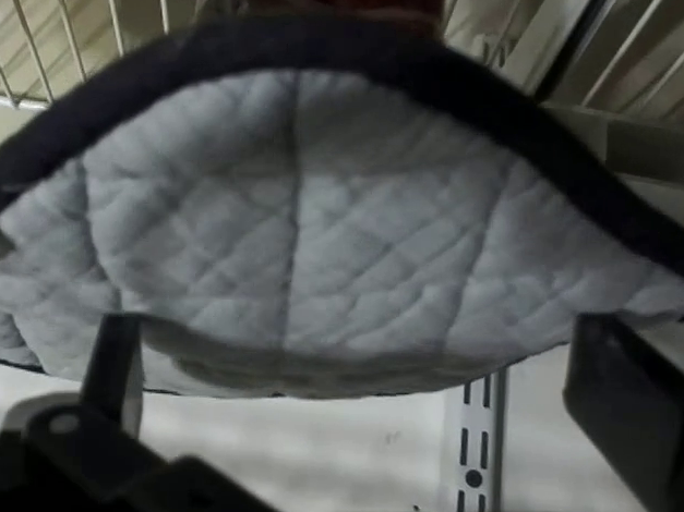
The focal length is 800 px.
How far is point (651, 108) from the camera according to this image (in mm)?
410

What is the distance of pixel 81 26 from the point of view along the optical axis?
40.7cm

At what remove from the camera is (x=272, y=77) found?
103 millimetres

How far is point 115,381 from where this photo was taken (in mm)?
126

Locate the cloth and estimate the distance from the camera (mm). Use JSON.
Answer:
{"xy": [291, 217], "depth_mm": 130}

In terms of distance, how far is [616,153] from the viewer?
408mm

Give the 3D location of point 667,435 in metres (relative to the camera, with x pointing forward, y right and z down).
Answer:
(0.137, 0.050, 0.028)

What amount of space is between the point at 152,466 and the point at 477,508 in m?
0.359

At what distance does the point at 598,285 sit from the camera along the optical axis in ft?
0.491

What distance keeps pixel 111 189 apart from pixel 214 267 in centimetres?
2.8

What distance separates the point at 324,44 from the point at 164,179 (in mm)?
32

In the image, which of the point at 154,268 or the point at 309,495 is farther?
the point at 309,495

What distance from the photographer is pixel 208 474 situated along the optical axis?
0.096 meters

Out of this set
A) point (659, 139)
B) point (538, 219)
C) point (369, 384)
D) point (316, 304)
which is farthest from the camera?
point (659, 139)

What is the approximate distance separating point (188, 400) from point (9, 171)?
32.9 cm

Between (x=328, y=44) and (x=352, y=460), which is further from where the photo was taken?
(x=352, y=460)

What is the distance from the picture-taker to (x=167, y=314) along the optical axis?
150 millimetres

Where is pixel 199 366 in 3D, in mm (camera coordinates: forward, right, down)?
(170, -31, 24)
